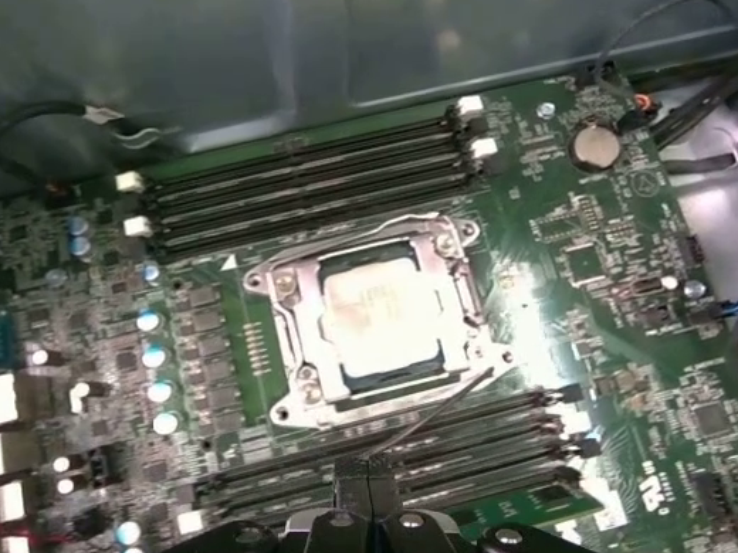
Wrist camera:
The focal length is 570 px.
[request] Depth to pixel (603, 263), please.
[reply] 249 mm.
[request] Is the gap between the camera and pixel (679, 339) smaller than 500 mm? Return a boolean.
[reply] True
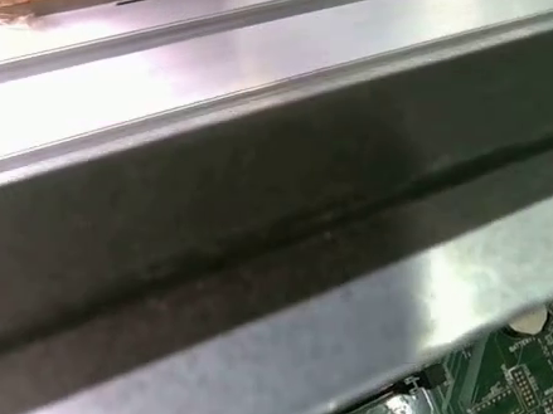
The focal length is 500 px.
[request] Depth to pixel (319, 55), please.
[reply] 235 mm.
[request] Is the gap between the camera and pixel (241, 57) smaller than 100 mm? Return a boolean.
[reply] False
